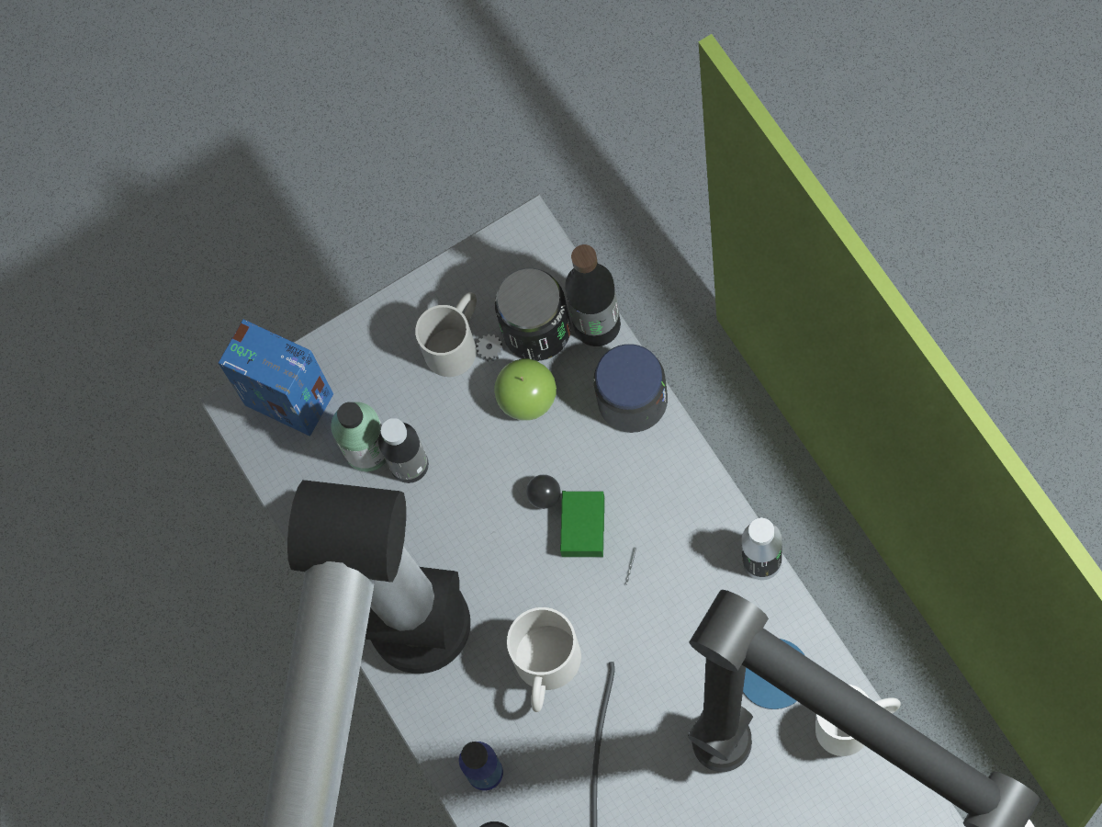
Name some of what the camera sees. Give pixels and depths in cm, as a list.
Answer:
- mug (447,337): 317.4 cm
- bottle (591,299): 301.4 cm

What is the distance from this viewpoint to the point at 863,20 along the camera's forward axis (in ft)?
13.845

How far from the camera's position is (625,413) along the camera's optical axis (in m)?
3.041

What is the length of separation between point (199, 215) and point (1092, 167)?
1.496 m

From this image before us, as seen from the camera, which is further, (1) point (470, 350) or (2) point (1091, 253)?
(2) point (1091, 253)

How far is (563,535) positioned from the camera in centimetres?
305.0

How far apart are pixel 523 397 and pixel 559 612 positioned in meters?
0.283

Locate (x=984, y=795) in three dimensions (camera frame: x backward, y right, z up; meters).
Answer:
(-2.450, 0.428, -0.377)

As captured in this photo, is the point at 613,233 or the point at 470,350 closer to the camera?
the point at 470,350

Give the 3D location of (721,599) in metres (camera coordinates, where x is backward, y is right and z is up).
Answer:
(-2.378, 0.163, -0.178)

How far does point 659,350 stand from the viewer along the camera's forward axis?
13.329ft

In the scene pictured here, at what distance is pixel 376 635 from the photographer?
9.660 ft

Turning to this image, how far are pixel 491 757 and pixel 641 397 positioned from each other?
1.555 ft

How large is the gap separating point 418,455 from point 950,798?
2.902 ft

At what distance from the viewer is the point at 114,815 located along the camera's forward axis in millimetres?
3895

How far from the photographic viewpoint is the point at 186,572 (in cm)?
401.2

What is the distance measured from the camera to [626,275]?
4.110 m

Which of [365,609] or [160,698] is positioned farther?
[160,698]
